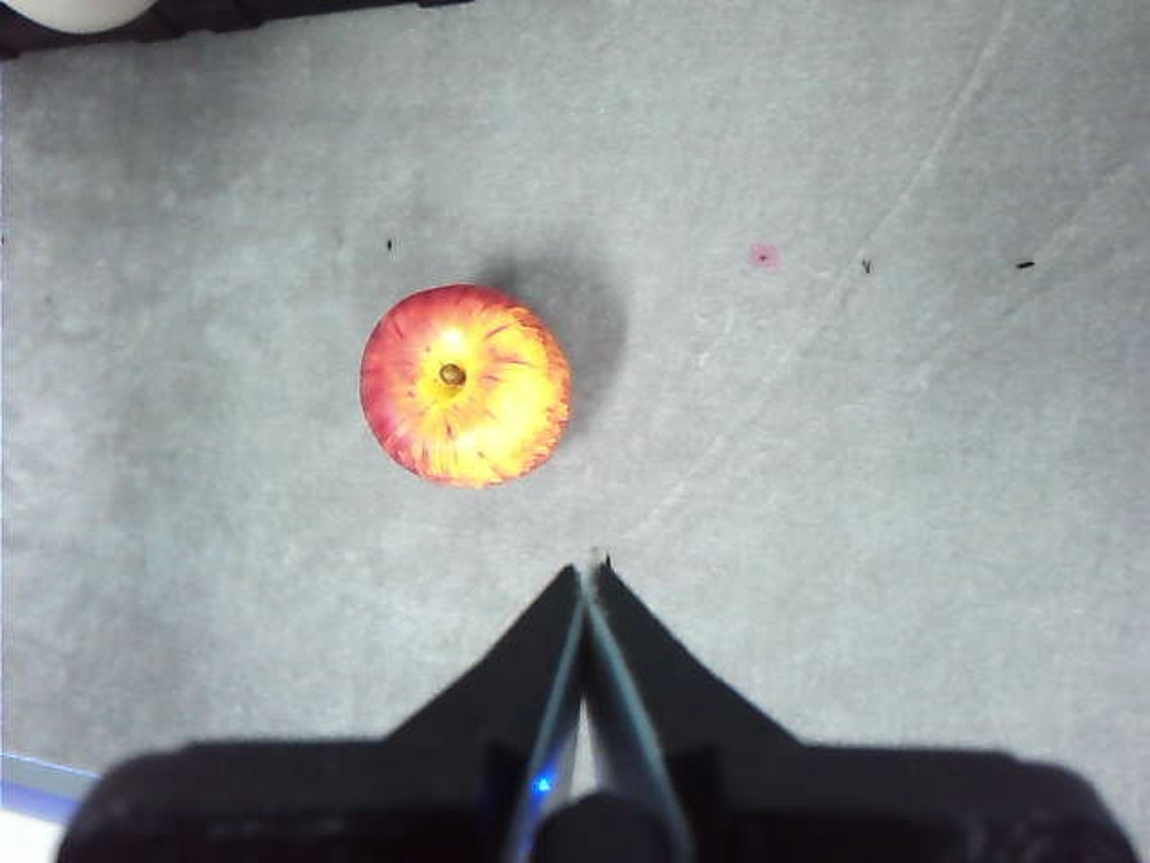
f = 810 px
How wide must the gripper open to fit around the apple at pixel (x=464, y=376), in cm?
7.5 cm
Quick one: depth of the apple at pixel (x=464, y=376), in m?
0.284 m
